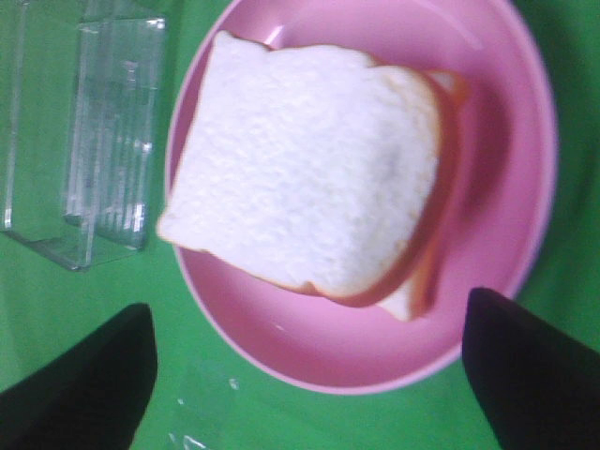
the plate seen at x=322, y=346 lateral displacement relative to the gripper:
right: 13 millimetres
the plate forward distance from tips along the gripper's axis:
101 millimetres
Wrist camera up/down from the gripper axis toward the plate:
down
